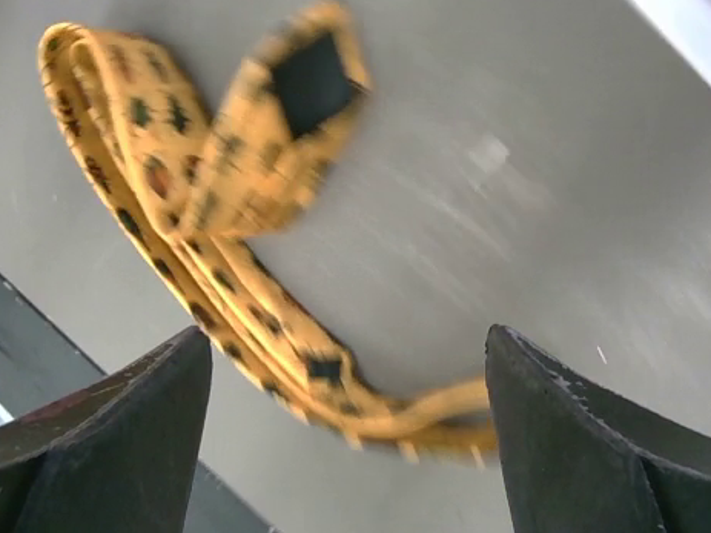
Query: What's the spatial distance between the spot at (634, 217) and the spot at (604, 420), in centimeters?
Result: Straight line: 21.3 centimeters.
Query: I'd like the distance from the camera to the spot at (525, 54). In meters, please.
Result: Close to 0.284 meters.
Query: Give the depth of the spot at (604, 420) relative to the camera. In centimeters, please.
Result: I'd estimate 9.0 centimeters.
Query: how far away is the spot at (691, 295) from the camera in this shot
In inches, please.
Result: The depth is 10.7 inches.
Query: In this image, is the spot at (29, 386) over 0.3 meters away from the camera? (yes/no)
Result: Yes.
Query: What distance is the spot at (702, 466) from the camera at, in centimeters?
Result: About 7.0 centimeters.
